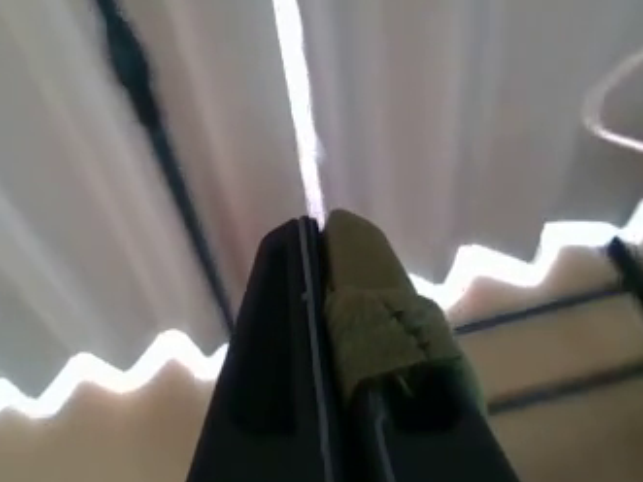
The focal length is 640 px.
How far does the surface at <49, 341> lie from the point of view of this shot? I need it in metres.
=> 1.148
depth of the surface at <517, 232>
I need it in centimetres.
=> 118.8
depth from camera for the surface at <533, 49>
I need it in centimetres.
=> 87.1
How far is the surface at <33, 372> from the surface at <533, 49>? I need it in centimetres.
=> 101.5
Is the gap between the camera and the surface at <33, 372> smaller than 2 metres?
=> yes
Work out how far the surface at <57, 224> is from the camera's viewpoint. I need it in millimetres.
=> 861
